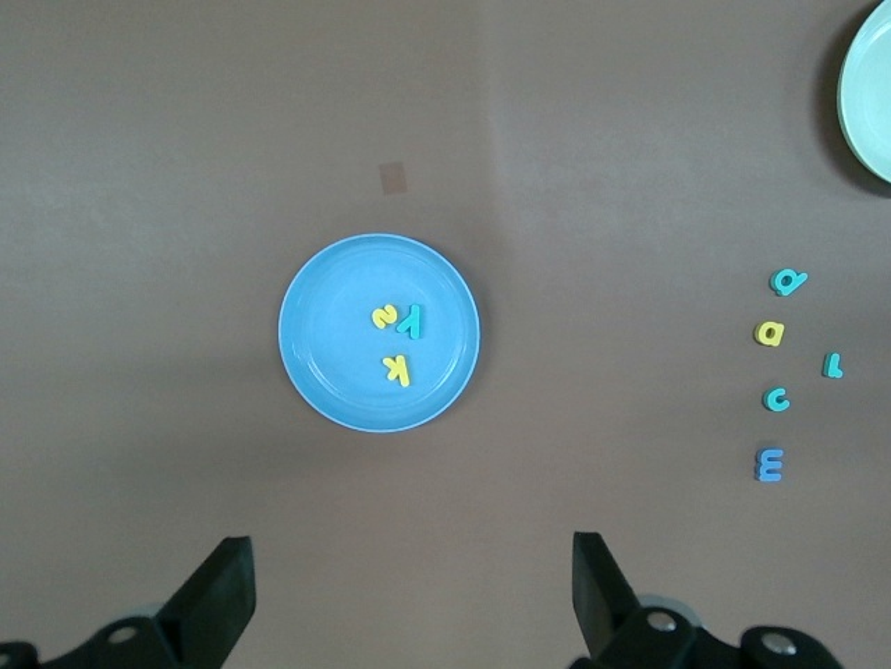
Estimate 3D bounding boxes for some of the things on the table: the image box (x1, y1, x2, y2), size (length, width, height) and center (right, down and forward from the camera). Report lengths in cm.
1. blue plate: [278, 234, 480, 432], [19.3, 19.3, 2.0], [-6.6, 0.0, 54.6] cm

